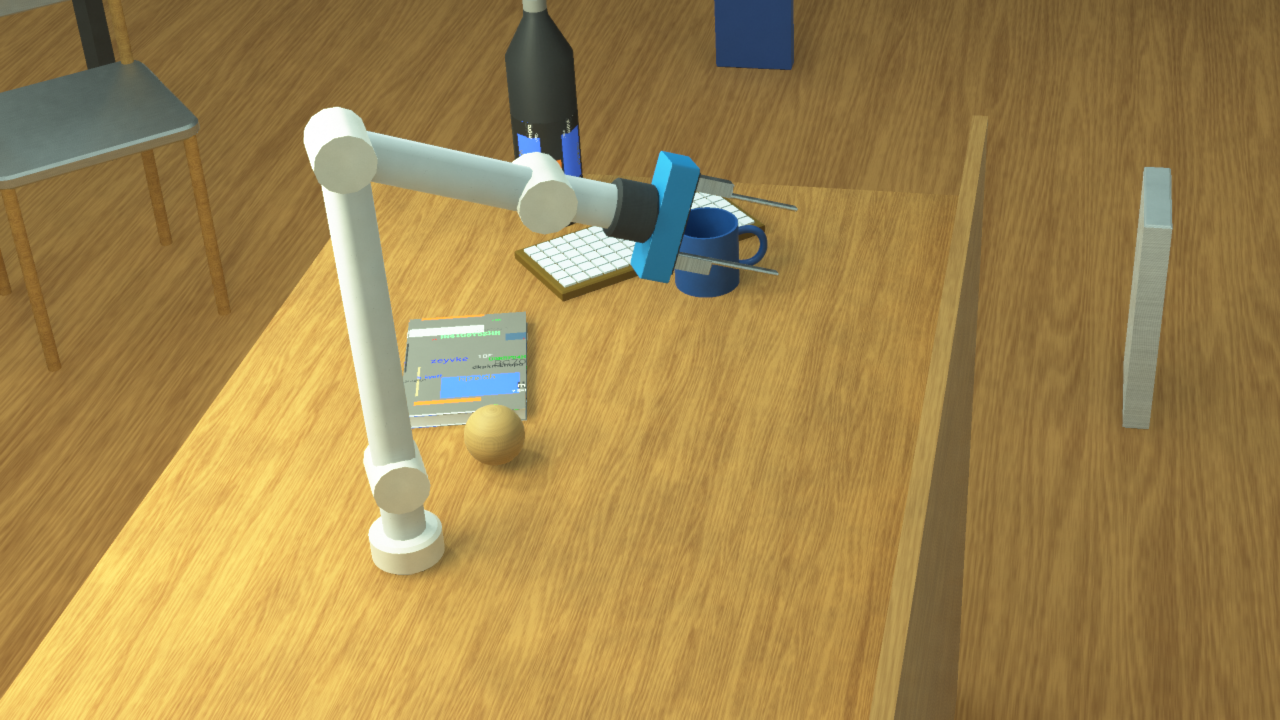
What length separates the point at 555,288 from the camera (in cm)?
236.3

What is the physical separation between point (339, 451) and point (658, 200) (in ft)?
1.727

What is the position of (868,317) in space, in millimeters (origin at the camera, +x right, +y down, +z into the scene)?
(276, -51, 2292)

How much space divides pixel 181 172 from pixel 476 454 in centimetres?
291.4

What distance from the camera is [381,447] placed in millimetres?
1854

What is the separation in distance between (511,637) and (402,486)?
0.184 meters

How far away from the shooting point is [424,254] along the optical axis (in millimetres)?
2477

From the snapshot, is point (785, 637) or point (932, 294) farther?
point (932, 294)

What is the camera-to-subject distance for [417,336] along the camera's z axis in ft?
7.471

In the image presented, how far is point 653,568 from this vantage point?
1915 mm

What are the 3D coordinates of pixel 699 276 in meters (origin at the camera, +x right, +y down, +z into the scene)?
(0.073, -0.103, 2.334)

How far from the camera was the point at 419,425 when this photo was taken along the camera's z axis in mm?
2145

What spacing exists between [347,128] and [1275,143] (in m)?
3.417

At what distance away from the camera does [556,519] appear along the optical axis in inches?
78.37

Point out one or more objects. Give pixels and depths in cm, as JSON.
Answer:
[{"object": "book", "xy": [465, 367], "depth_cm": 221.4}, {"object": "bottle", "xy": [543, 90], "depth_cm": 240.6}]

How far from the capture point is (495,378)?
2192mm

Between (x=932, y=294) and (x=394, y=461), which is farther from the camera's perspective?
(x=932, y=294)

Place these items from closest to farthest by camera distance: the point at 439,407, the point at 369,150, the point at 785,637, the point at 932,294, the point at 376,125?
the point at 369,150 < the point at 785,637 < the point at 439,407 < the point at 932,294 < the point at 376,125
